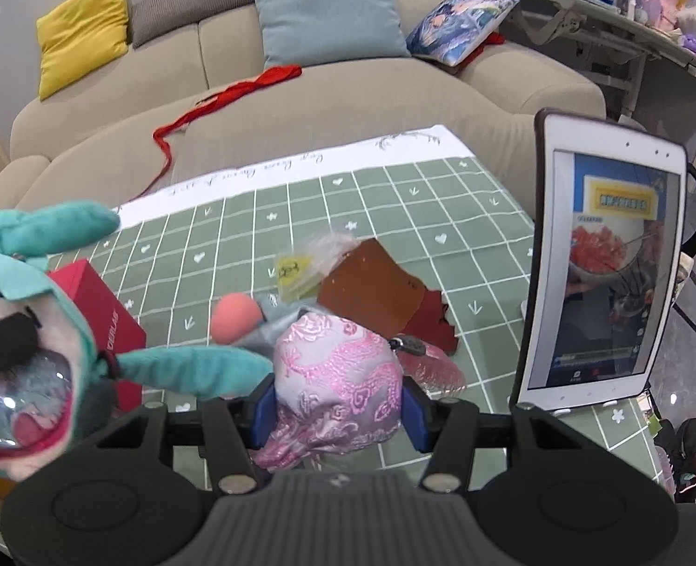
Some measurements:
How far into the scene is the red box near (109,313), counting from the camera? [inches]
10.2
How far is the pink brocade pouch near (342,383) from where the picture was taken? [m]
0.122
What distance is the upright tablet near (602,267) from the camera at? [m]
0.180
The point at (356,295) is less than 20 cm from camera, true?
no
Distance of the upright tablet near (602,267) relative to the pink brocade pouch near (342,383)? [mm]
181
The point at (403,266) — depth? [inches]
13.8
